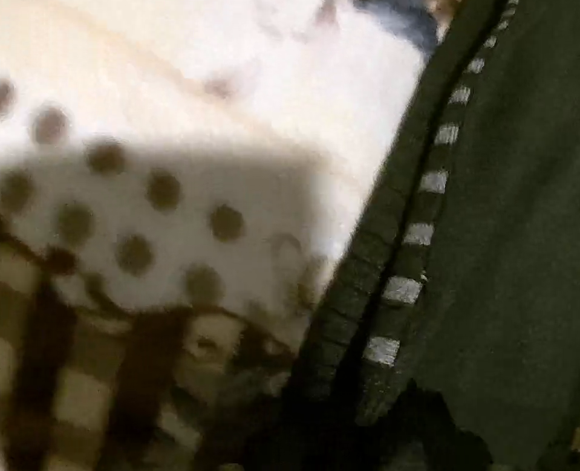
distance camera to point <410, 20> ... 135 mm
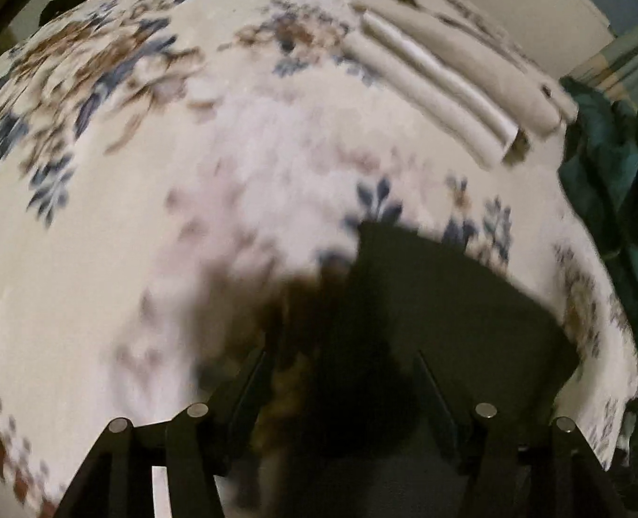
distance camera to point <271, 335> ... 177 mm
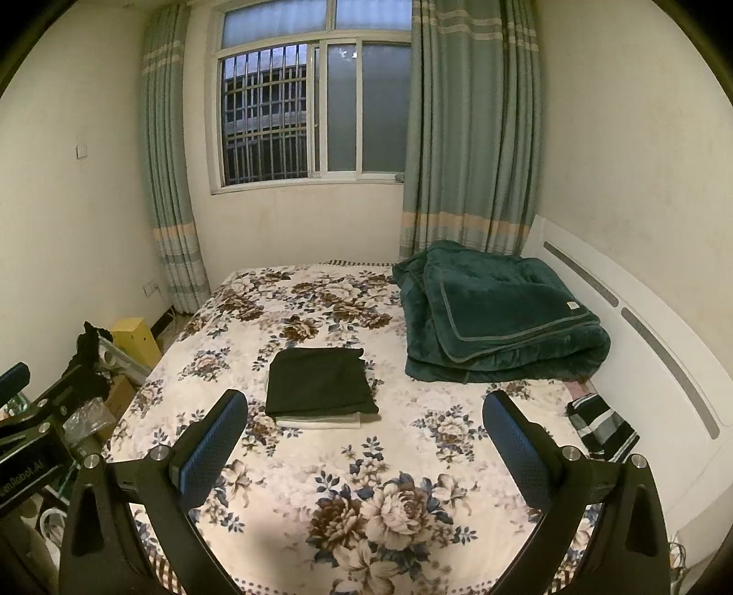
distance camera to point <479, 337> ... 882 mm
